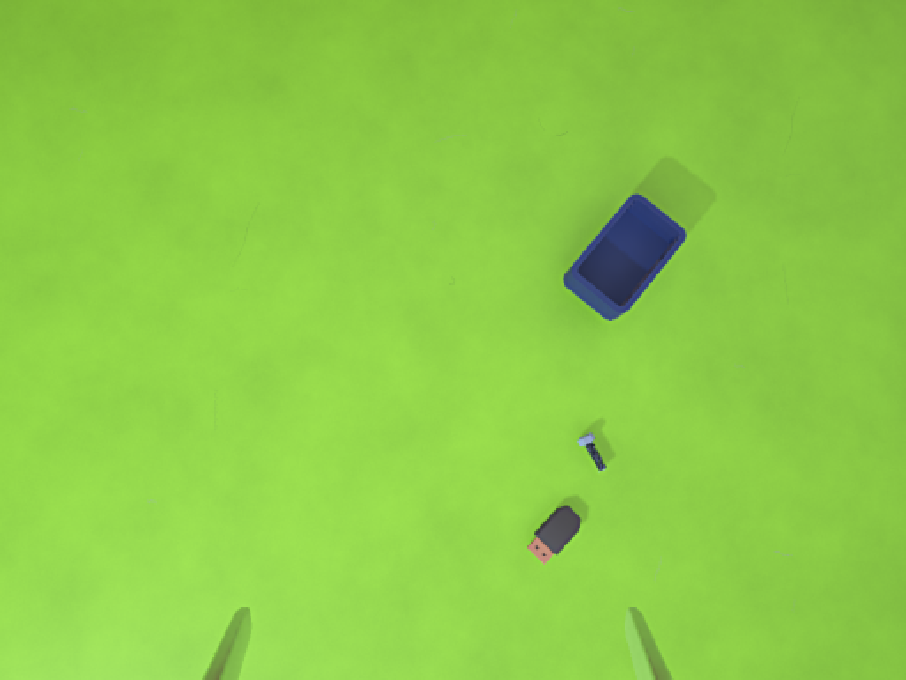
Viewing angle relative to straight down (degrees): 9
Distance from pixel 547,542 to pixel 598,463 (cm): 5.7
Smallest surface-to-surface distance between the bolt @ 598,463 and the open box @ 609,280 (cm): 7.4
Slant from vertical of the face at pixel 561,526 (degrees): 89
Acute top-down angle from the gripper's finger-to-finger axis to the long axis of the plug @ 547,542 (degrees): 47
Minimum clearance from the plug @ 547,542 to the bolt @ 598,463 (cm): 2.8
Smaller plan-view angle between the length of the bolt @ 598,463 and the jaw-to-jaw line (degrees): 61
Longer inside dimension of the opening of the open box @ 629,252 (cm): 6.2
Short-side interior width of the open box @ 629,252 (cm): 3.7
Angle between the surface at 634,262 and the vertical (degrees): 90
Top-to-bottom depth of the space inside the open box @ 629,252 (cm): 2.1
